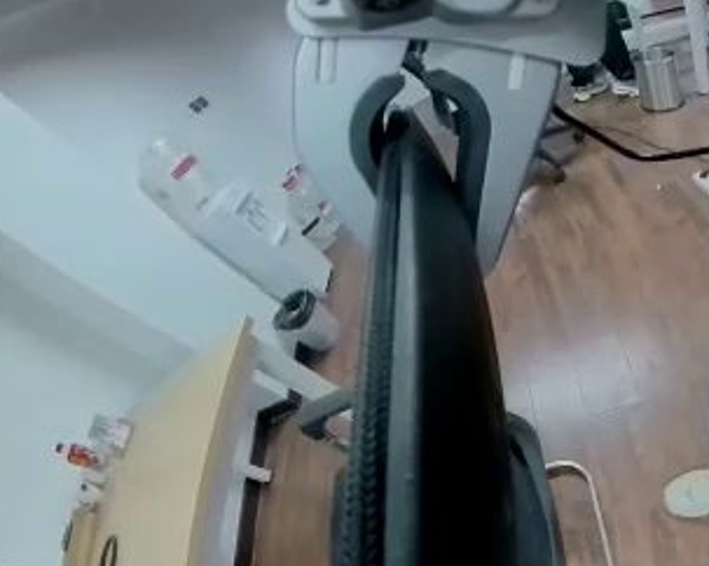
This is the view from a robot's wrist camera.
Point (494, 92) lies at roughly 11.4 cm from the camera.
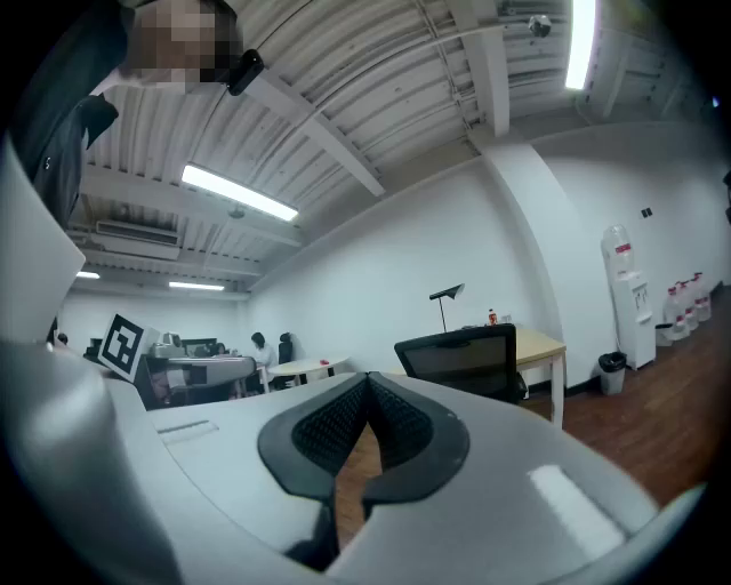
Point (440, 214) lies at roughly 182.7 cm from the camera.
